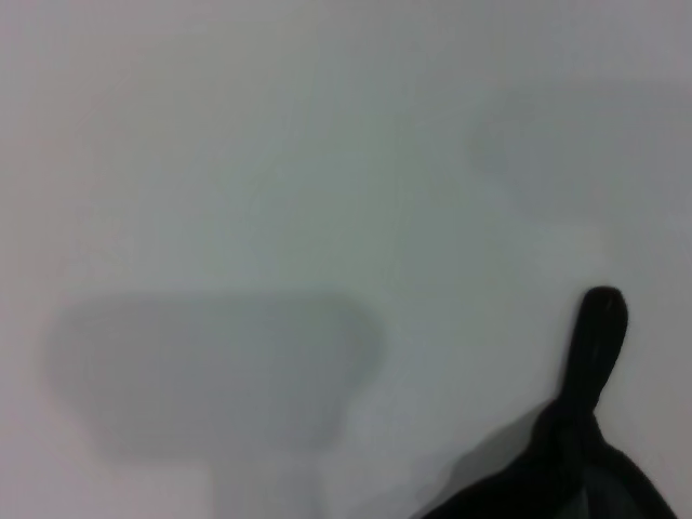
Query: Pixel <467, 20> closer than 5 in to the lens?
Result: no
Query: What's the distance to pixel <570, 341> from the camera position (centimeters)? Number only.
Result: 22.7
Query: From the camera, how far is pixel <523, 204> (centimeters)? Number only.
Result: 24.5
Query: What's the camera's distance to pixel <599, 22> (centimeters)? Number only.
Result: 28.1
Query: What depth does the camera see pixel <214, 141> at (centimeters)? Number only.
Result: 23.8
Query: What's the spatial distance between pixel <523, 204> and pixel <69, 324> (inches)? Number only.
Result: 6.4
